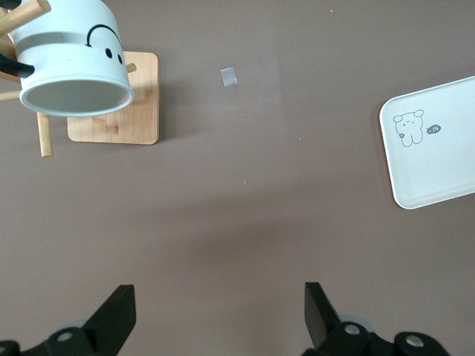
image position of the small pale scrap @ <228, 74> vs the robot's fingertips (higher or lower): Higher.
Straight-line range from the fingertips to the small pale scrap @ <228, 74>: 437 mm.
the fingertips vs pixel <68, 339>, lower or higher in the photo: Higher.
